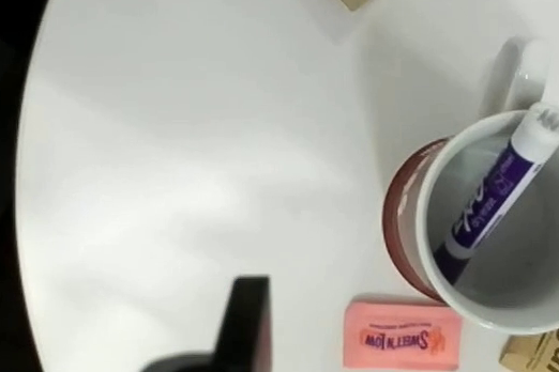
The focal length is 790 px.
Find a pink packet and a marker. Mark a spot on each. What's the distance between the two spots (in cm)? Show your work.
Pink packet: at (403, 335), depth ~ 41.6 cm
Marker: at (495, 197), depth ~ 33.7 cm
Difference in the image plane ~ 7.8 cm
Depth difference = 41.6 - 33.7 = 7.9 cm
Distance = sqrt(difference in the image plane**2 + depth difference**2) = sqrt(7.8**2 + 7.9**2) = 11.1 cm
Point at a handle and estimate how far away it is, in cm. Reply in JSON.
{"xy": [528, 74], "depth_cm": 33.5}
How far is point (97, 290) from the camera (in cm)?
39.9
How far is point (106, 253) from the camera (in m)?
0.400
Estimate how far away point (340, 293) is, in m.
0.417
